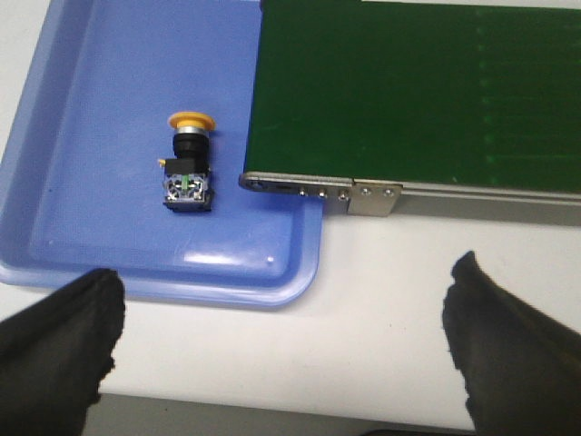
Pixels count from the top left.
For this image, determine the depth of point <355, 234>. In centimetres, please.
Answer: 35.3cm.
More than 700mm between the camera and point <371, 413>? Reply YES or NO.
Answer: NO.
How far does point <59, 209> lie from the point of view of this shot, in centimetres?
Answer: 37.0cm.
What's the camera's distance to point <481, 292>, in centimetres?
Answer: 10.4cm.
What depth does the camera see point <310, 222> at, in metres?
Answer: 0.336m.
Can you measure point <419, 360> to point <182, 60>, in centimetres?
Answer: 31.9cm.
